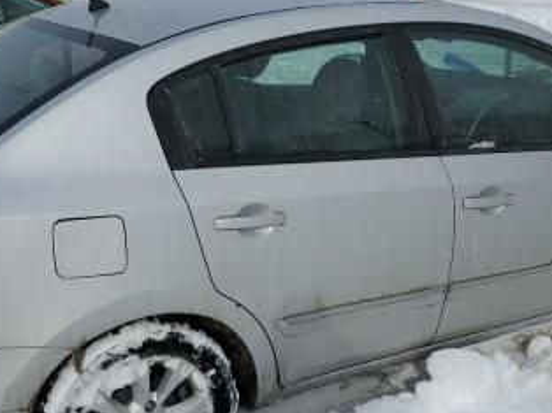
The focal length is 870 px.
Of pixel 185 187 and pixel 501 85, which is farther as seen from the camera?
pixel 501 85

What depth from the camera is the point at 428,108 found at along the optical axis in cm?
314

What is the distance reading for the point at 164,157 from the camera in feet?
8.57

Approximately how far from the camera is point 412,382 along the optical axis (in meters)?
3.54

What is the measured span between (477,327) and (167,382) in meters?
1.29

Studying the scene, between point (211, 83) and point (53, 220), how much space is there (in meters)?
0.69

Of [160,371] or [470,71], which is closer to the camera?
[160,371]

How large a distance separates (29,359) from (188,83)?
96 centimetres

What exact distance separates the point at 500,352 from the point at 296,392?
1.09 meters

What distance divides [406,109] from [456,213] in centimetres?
41

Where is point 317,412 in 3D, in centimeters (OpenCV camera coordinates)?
(16, 78, 332)

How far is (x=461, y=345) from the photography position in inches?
134

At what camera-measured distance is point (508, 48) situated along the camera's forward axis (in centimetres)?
345

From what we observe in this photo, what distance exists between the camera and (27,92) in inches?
107

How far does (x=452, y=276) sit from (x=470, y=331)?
0.99 ft

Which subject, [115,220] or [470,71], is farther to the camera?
[470,71]

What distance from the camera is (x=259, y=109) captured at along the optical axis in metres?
2.84

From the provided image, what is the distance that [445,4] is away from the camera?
11.0 feet

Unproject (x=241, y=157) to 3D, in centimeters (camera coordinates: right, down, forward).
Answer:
(-11, -15, 273)

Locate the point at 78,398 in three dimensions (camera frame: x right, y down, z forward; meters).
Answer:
(-0.58, 0.56, 2.52)

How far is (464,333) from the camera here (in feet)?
10.9
